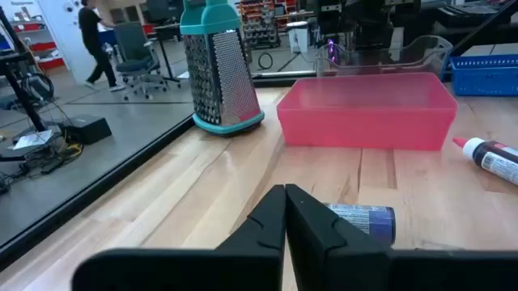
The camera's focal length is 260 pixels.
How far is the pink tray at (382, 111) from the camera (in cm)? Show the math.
Real size ≈ 24.4 cm
Edge pixels: (278, 106), (455, 112)
Size in pixels = √((455 − 278)² + (112 − 106)²) = 177 px
Distance = focal length × real size / size in pixels = 260 × 24.4 / 177 = 35.8 cm
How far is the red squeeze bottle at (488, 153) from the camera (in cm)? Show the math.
Real size ≈ 3.3 cm
Edge pixels: (482, 167), (494, 142)
Size in pixels = √((494 − 482)² + (167 − 142)²) = 28 px
Distance = focal length × real size / size in pixels = 260 × 3.3 / 28 = 30.6 cm
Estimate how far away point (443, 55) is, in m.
0.503
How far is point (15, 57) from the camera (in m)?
2.454
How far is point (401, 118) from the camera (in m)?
0.347
